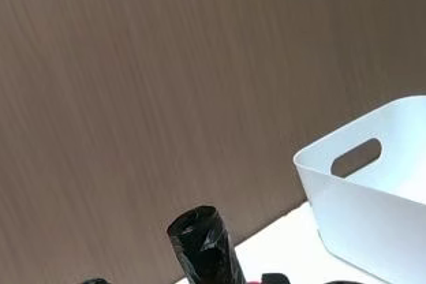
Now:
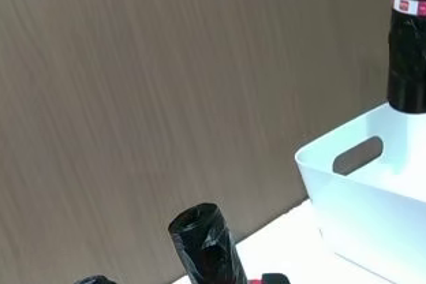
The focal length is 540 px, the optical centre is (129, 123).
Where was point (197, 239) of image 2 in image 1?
[196, 242]
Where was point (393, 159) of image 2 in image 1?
[392, 160]
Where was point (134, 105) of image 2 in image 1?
[133, 108]
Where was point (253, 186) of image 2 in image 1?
[252, 188]
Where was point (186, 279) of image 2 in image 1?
[185, 281]
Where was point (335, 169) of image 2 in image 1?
[333, 172]
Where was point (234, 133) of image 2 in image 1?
[232, 135]
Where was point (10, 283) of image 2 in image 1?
out of view
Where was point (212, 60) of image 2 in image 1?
[211, 63]
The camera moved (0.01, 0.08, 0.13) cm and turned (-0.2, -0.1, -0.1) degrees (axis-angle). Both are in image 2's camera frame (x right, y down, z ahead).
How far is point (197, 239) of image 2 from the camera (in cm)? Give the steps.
Match in image 1: (196, 242)
Lens distortion: small
Without the rotation = (196, 242) rotated by (0.2, 0.1, 0.1) degrees = (197, 240)
Disparity in y = 240 - 239 = 1 px, too small to triangulate
Depth by eye ~ 39.5 cm
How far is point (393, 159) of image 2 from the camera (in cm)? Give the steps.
Match in image 1: (392, 160)
Lens distortion: small
Without the rotation = (392, 160) rotated by (0.2, 0.1, 0.1) degrees = (393, 159)
Disparity in x = 393 - 393 = 0 px, too small to triangulate
Depth by eye ~ 63.1 cm
